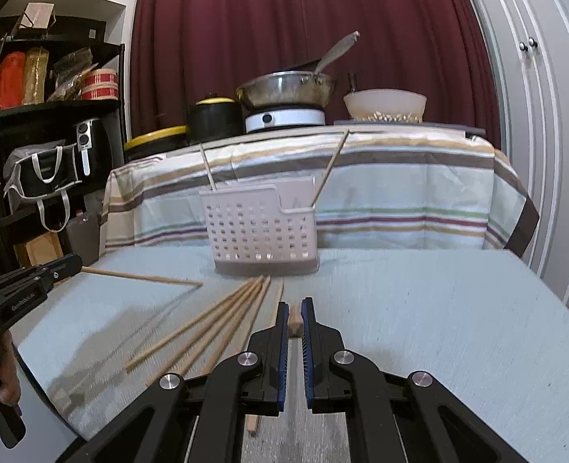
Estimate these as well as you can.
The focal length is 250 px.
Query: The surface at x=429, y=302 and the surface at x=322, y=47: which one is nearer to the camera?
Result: The surface at x=429, y=302
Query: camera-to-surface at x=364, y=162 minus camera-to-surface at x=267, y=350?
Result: 41.7 cm
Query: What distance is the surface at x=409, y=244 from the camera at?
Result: 52.1 cm
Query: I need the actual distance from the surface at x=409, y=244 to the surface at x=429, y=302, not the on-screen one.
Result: 27.3 cm
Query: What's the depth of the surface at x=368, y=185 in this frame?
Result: 51.6 cm
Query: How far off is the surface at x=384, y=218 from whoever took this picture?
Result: 52.5 cm
